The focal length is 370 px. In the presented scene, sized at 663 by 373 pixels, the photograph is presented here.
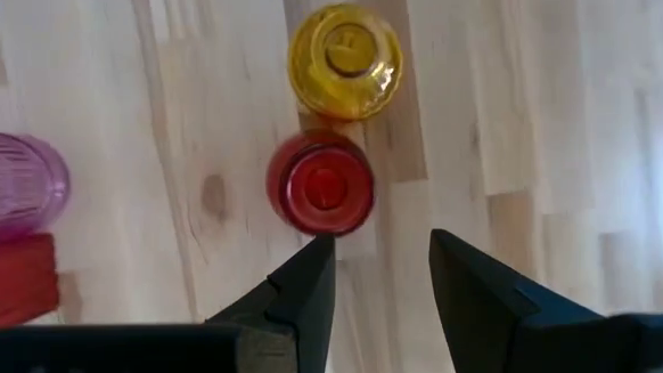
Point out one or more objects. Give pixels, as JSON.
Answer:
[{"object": "red vase", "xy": [320, 183]}]

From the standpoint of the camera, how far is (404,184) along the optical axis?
269 mm

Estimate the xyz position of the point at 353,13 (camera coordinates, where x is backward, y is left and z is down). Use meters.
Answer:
(-0.170, -0.010, -0.080)

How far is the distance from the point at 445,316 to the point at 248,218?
0.19 metres

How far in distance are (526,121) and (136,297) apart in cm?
30.9

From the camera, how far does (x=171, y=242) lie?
0.858 ft

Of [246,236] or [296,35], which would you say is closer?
[296,35]

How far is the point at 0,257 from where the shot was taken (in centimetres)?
21.8

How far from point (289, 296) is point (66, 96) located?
0.858 ft

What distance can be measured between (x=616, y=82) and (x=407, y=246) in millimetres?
207

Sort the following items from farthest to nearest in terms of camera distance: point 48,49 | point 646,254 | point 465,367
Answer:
point 646,254
point 48,49
point 465,367

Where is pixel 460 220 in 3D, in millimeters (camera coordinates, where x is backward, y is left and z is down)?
(-273, -97, 25)

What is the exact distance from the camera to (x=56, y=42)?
24.9 centimetres

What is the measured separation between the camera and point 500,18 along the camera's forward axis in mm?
266

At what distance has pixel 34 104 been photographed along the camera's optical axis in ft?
0.82

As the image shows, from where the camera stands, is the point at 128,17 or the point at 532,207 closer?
the point at 128,17

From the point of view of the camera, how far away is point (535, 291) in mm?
68

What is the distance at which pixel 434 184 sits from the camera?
0.886 ft
